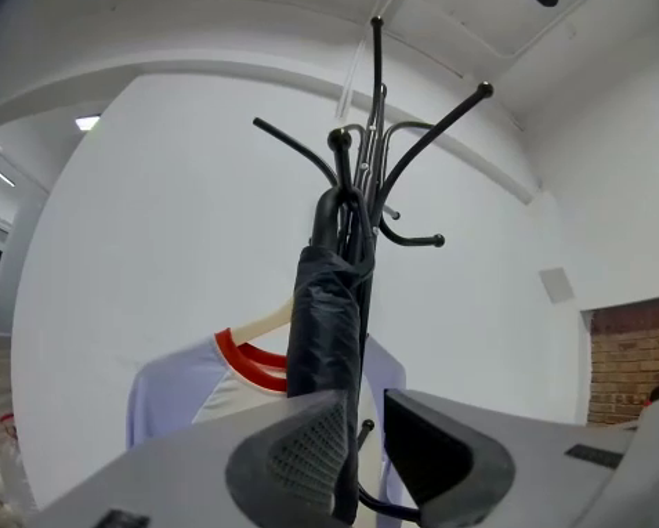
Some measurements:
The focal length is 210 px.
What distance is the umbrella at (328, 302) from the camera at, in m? 0.177 m.
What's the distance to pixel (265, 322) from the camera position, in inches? 10.1 in.
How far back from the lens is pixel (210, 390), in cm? 20.0 cm.
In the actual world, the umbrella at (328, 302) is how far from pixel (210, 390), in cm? 17.4 cm.
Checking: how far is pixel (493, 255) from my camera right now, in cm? 80.3 cm.
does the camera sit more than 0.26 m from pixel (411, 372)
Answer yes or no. Yes.
